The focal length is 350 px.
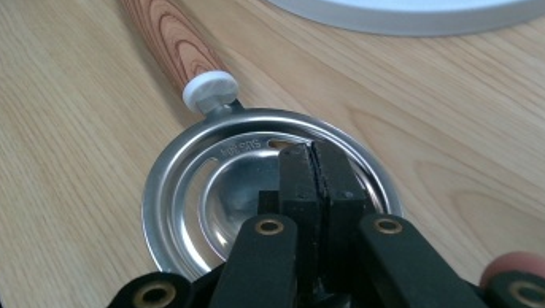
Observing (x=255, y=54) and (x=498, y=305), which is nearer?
(x=498, y=305)

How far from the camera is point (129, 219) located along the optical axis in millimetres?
118

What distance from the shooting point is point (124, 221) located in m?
0.118

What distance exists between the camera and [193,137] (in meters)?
0.100

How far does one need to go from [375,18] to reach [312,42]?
0.028 meters

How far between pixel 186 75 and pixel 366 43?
0.075m

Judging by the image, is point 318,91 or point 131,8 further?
point 131,8

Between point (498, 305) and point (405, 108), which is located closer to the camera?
point (498, 305)

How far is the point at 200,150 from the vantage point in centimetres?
10.1

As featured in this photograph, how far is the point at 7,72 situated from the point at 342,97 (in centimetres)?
15.4

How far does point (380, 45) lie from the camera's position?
0.143 metres

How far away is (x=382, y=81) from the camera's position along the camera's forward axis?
13.3cm

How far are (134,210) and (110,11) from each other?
0.114m

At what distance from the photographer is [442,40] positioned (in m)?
0.140

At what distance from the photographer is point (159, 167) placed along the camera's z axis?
0.097 m

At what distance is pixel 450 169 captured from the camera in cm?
11.1

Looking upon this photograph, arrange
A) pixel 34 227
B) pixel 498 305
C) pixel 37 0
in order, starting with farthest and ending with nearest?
pixel 37 0 → pixel 34 227 → pixel 498 305

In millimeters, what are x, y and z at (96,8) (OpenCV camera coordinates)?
(-90, -74, 182)

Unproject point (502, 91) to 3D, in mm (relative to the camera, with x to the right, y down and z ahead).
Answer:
(86, -23, 124)

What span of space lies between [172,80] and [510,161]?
124 mm

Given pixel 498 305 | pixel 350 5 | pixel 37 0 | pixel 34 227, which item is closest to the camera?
pixel 498 305

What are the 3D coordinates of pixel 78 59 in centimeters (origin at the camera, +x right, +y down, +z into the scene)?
(-8.9, -4.3, 16.3)

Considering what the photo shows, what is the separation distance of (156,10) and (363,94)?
0.309 ft
